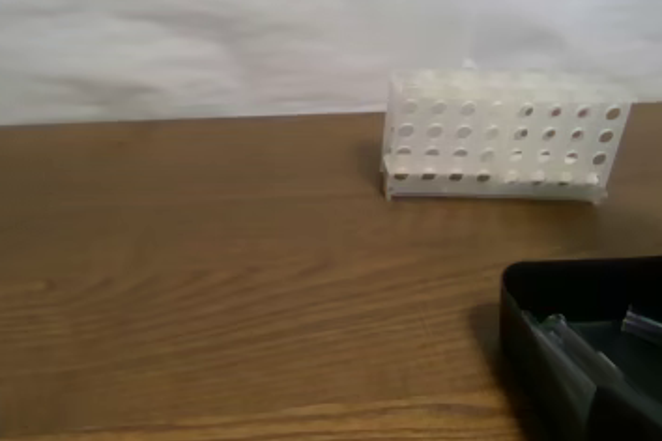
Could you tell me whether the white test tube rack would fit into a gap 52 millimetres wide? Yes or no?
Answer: no
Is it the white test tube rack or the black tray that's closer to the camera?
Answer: the black tray
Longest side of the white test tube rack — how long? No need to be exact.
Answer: 191 millimetres
